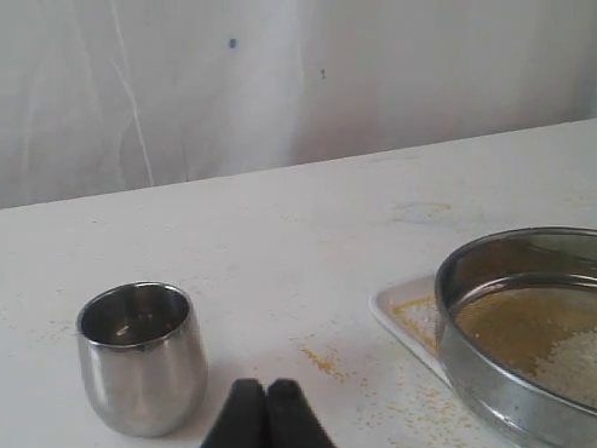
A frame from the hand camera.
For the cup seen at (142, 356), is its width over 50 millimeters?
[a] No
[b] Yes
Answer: [b] Yes
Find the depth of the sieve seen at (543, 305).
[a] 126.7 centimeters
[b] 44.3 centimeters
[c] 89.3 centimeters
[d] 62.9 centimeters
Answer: [b] 44.3 centimeters
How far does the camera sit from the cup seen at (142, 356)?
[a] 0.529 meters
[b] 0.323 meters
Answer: [b] 0.323 meters
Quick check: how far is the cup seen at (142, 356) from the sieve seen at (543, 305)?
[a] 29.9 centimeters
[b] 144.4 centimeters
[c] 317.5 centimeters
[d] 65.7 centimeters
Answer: [a] 29.9 centimeters
